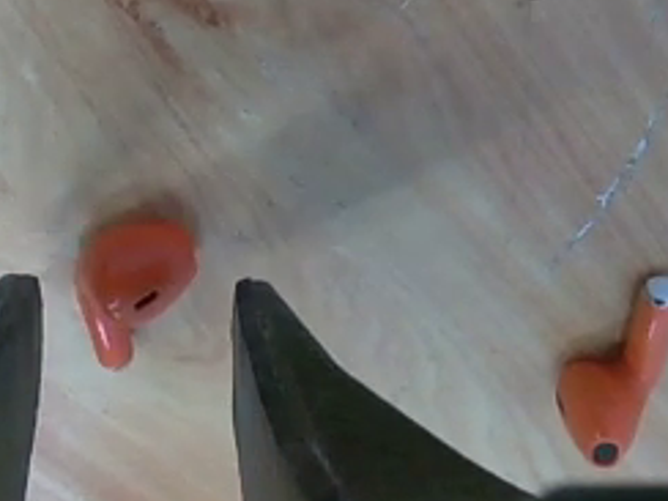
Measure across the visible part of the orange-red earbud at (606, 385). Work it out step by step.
Actual span ≈ 3.0 cm
Edge pixels: (579, 448), (653, 277)
Apparent span = √((653 − 579)² + (448 − 277)²) = 186 px
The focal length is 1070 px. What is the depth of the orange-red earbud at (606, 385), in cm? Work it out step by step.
Depth = focal length × actual span / apparent span = 1070 × 3.0 / 186 = 17.3 cm
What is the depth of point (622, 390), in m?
0.167
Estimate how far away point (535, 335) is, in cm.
17.0
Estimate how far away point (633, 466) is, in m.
0.194
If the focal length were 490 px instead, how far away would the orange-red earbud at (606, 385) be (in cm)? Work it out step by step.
Depth = focal length × actual span / apparent span = 490 × 3.0 / 186 = 7.9 cm
